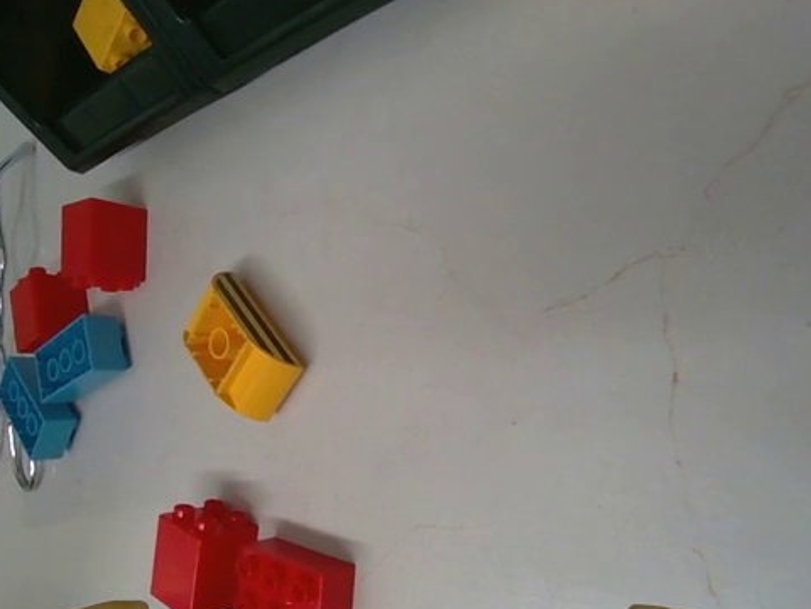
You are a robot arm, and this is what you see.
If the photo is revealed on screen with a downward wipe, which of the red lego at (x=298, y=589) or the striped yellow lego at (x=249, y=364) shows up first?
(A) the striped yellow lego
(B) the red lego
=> A
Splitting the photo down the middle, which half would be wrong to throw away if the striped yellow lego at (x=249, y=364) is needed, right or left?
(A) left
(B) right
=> A
